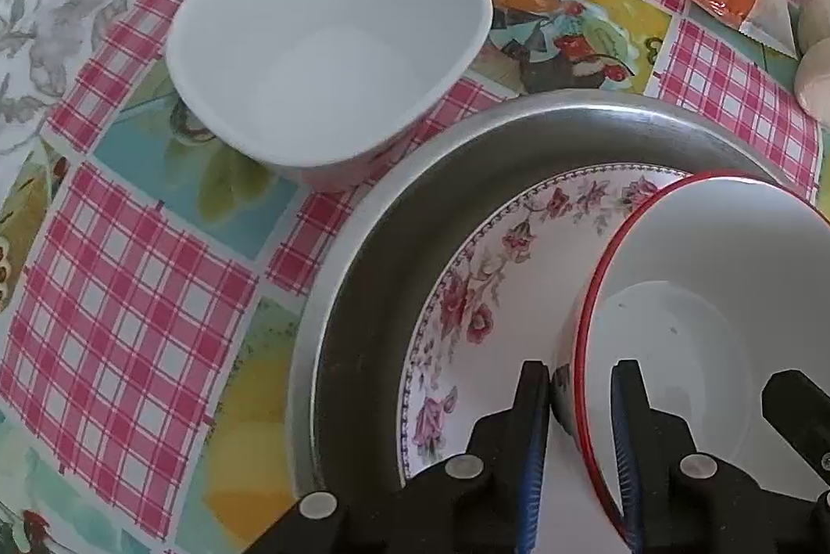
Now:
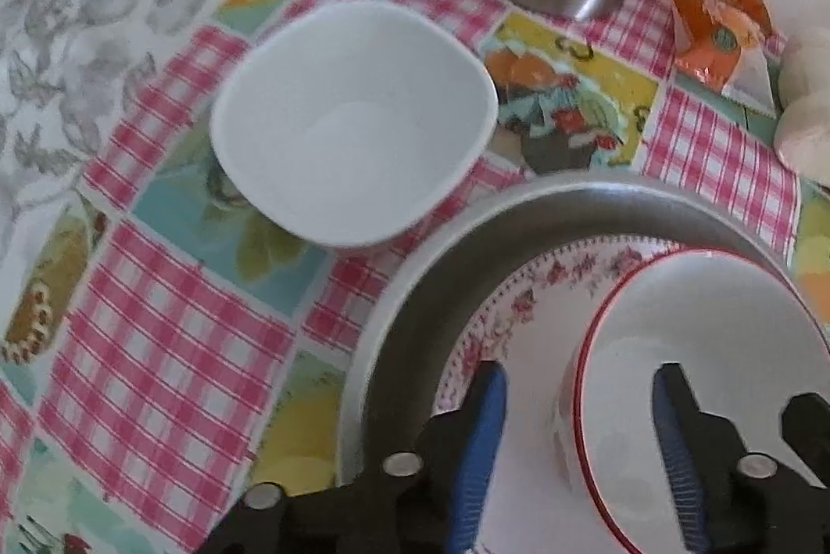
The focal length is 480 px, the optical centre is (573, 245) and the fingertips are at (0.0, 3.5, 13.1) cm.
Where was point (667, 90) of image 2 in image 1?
[681, 23]
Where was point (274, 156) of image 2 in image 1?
[242, 82]
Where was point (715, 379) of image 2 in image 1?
[738, 332]
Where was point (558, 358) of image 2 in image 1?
[558, 305]
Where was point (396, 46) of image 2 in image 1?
out of view
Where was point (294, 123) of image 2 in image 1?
[265, 46]
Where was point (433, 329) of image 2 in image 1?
[411, 270]
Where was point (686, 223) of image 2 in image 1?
[708, 153]
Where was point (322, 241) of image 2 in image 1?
[283, 164]
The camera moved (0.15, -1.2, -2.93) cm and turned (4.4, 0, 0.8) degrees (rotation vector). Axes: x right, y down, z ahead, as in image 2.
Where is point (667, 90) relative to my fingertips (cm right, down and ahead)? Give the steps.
In image 1: (681, 23)
Lens distortion: too large to triangulate
Estimated depth ≈ 31.5 cm
Right of the camera ≈ 6.5 cm
Down from the camera ≈ -10.7 cm
Offset = (right, down, depth) - fingertips = (6.5, -10.7, 31.5) - (0.0, 3.5, 13.1) = (6.5, -14.2, 18.4) cm
Is that point where the fingertips would close? no
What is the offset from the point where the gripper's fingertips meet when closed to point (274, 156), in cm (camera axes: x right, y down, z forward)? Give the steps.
In image 1: (242, 82)
Lens distortion: too large to triangulate
Estimated depth ≈ 19.0 cm
Right of the camera ≈ -14.0 cm
Down from the camera ≈ -4.2 cm
Offset = (right, down, depth) - fingertips = (-14.0, -4.2, 19.0) - (0.0, 3.5, 13.1) = (-14.0, -7.7, 5.9) cm
Is that point where the fingertips would close? no
